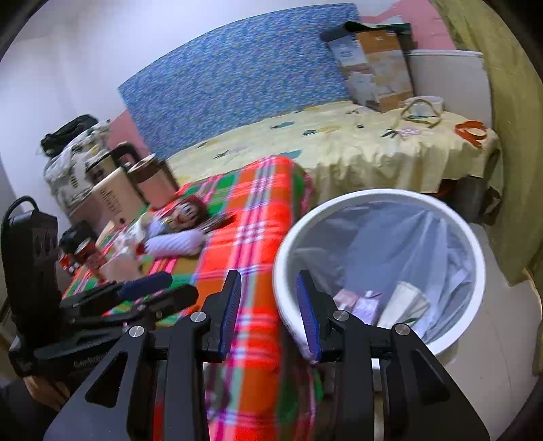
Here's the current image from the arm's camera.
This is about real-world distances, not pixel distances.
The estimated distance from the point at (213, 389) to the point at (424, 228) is 0.313 m.
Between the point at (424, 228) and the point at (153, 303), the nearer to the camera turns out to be the point at (153, 303).
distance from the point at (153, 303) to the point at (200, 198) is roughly 0.258 m
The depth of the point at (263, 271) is 0.231 m.
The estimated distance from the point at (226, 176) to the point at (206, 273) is 0.305 m.
